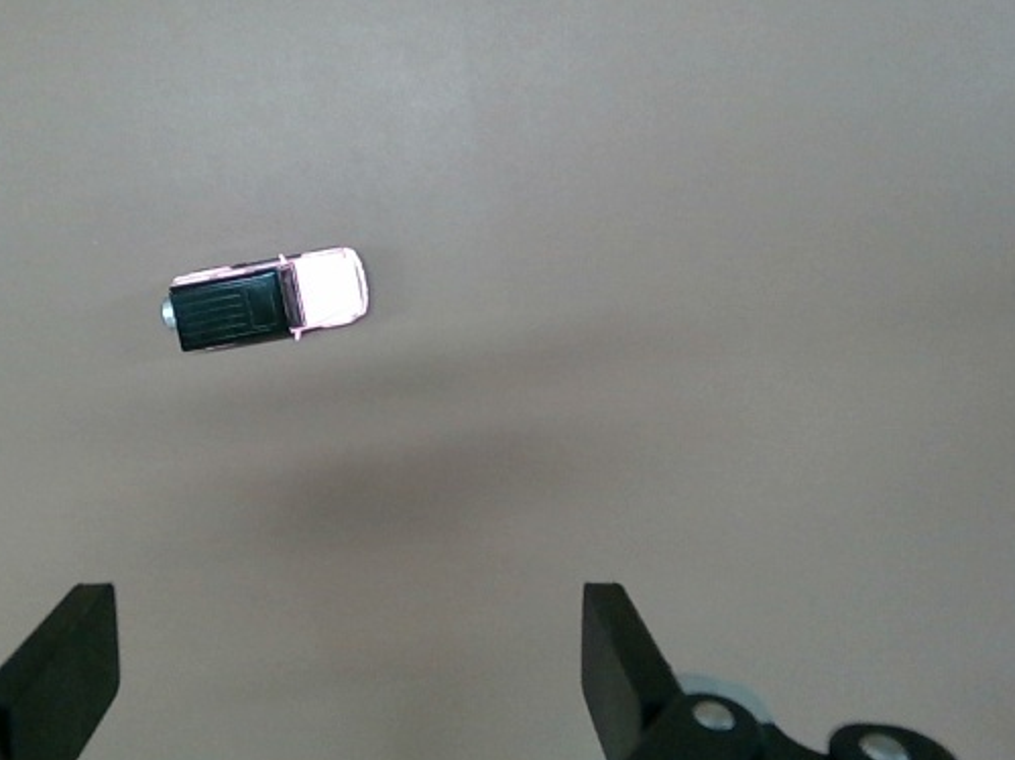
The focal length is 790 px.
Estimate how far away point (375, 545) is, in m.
0.571
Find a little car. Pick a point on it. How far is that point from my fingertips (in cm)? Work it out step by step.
Where the fingertips would meet: at (353, 597), depth ≈ 16.4 cm
Little car: at (277, 299), depth ≈ 50.9 cm
Forward = object depth - fingertip depth = 50.9 - 16.4 = 34.5 cm
Right of the fingertips ≈ -7.0 cm
Down from the fingertips ≈ -6.2 cm
Total distance = √(forward² + right² + down²) = √(34.5² + (-7.0)² + (-6.2)²) = 35.7 cm
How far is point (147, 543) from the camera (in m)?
0.568
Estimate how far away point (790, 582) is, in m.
0.579
